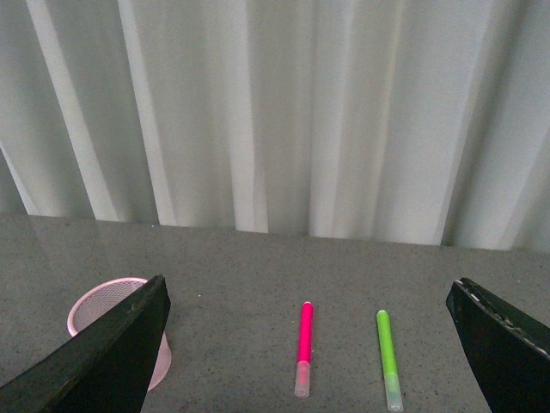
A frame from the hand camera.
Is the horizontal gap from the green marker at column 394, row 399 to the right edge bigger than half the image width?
No
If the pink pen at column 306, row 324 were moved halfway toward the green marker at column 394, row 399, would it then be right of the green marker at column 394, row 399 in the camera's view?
No
